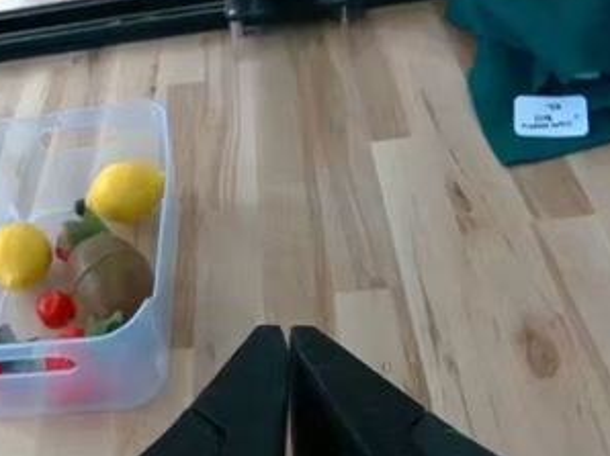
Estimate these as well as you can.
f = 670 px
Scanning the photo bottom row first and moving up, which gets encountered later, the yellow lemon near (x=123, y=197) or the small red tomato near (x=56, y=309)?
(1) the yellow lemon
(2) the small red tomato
(1) the yellow lemon
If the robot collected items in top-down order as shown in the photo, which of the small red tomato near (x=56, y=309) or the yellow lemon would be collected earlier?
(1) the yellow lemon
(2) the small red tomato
(1) the yellow lemon
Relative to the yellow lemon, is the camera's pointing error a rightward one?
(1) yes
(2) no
(1) yes
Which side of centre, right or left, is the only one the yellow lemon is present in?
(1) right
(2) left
(2) left
